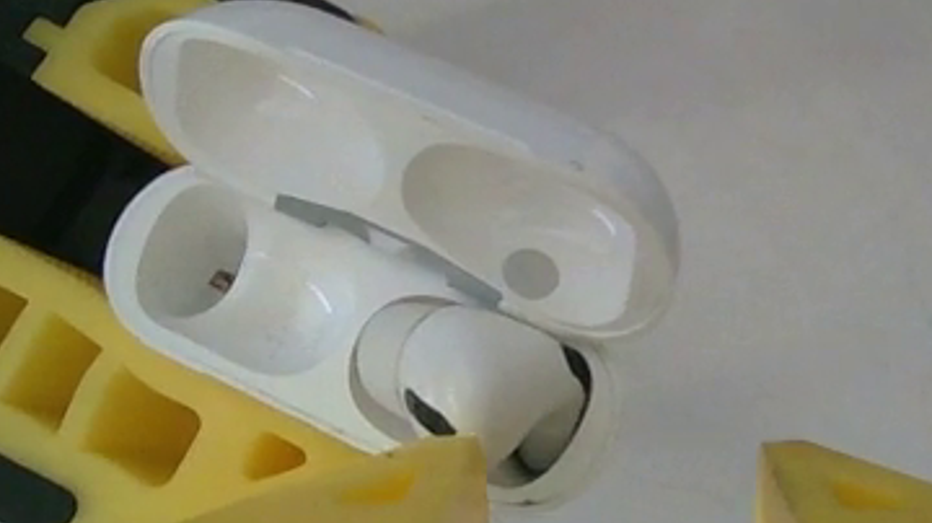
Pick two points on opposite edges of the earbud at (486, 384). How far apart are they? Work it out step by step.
Real size ≈ 2.4 cm
Opposite edges: (370, 324), (575, 430)
Size in the image = √((575 - 370)² + (430 - 324)²) = 231 px
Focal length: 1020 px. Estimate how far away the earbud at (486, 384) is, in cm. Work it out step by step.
Depth = focal length · real size / size in the image = 1020 · 2.4 / 231 = 10.6 cm
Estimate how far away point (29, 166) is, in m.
0.144
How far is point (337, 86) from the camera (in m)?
0.097
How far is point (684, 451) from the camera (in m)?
0.402
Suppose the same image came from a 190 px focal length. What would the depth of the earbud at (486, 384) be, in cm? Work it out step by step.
Depth = focal length · real size / size in the image = 190 · 2.4 / 231 = 2.0 cm
